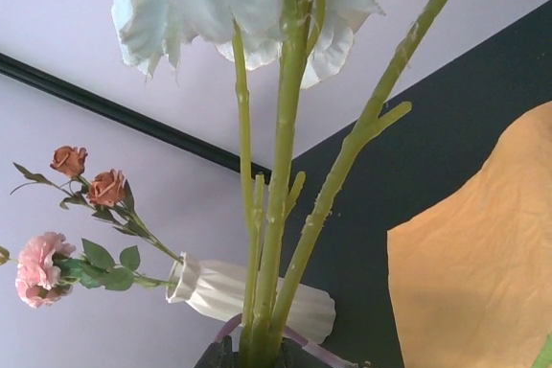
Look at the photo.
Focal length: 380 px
If the vase @ (210,285) were pushed sideways until it fit snugly against the stem @ (542,362), which way would it travel in the photo, right or left?
=> Right.
If you cut out the vase @ (210,285) and the stem @ (542,362) and pasted them in a row reversing their left-to-right order, which would be leftmost, the vase @ (210,285) or the stem @ (542,362)?
=> The stem.
